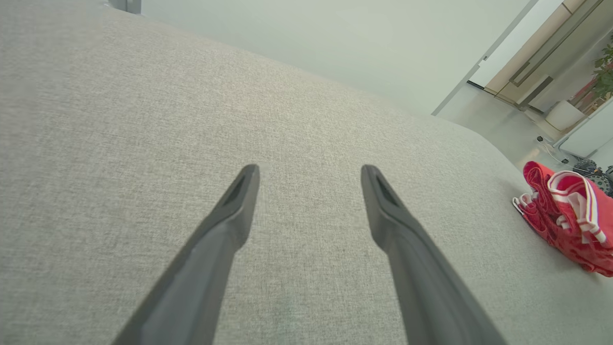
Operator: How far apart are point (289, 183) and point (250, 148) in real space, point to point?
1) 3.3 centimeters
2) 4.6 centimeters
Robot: 2) 4.6 centimeters
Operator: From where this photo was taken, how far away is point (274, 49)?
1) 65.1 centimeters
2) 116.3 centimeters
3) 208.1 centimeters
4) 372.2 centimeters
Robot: 1) 65.1 centimeters
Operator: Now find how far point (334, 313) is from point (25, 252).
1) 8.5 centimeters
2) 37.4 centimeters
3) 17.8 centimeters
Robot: 3) 17.8 centimeters
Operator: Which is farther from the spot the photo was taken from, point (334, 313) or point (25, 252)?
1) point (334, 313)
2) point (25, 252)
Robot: 1) point (334, 313)
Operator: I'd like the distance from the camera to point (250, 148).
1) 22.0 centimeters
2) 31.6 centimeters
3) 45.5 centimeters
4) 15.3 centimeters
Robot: 1) 22.0 centimeters
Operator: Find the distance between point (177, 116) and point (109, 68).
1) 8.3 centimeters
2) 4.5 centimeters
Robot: 1) 8.3 centimeters
